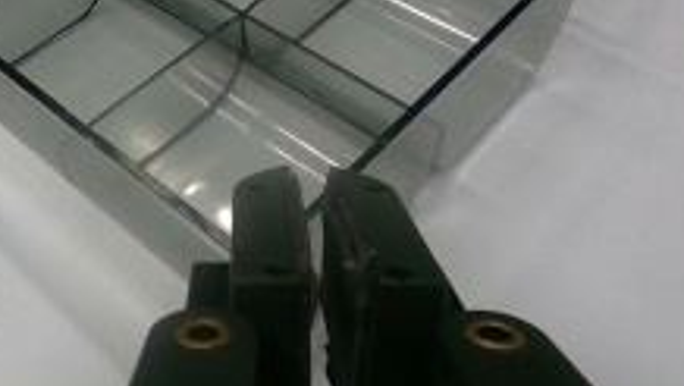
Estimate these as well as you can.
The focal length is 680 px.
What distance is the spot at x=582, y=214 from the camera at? about 17.8 centimeters
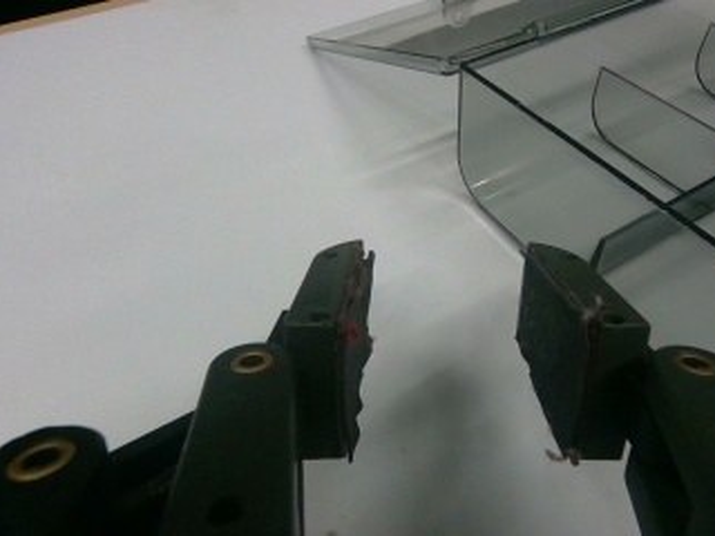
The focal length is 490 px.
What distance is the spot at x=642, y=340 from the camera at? about 6.5 centimeters
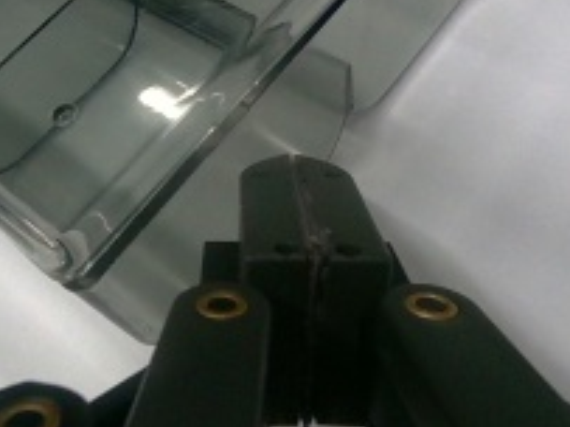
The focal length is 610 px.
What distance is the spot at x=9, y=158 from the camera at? about 14.1 centimeters
